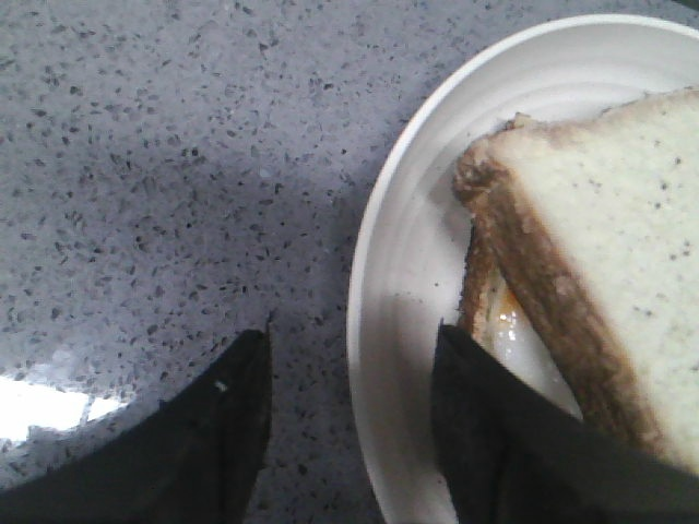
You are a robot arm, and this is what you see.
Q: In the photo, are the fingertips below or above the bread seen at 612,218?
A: Below
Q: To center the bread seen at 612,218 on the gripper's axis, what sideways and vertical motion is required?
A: 6.4 centimetres to the right, 3.0 centimetres up
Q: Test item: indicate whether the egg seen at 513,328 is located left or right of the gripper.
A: Right
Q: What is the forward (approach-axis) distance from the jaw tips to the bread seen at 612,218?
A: 2.6 centimetres
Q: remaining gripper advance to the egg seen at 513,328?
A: 2.8 centimetres
